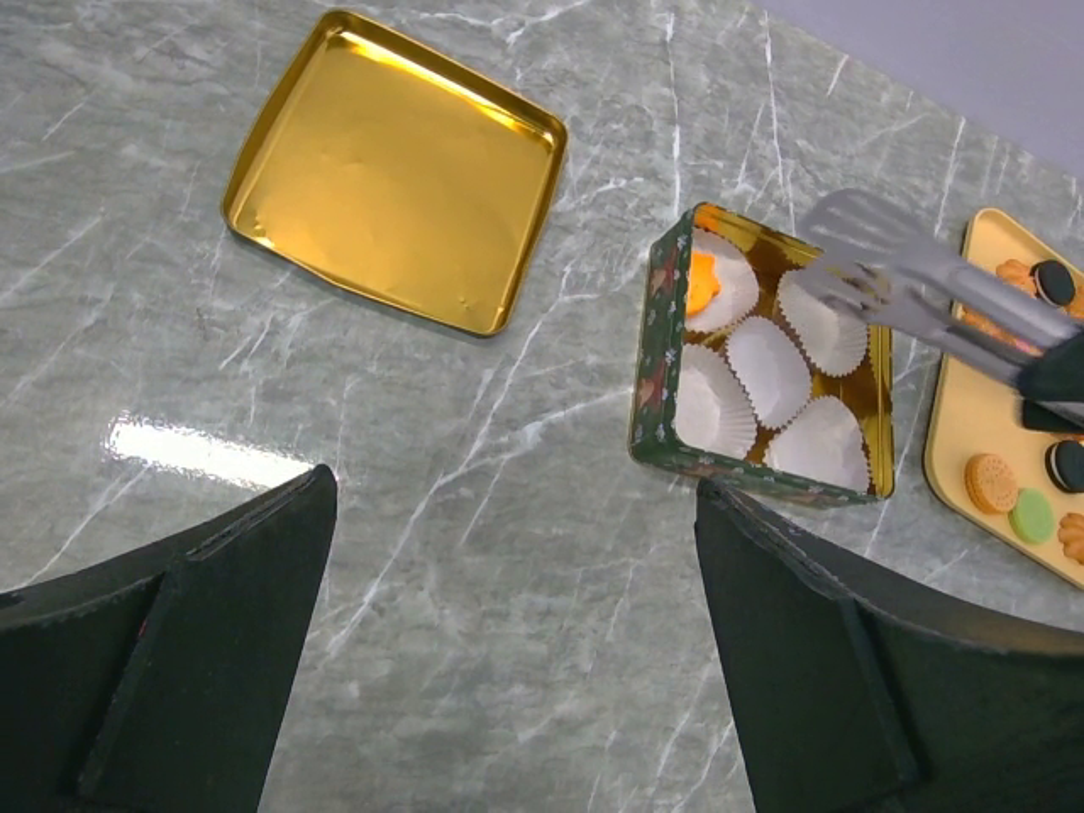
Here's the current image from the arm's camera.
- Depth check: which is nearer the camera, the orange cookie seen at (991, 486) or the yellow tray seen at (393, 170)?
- The yellow tray.
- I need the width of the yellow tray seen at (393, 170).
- 7.2in.
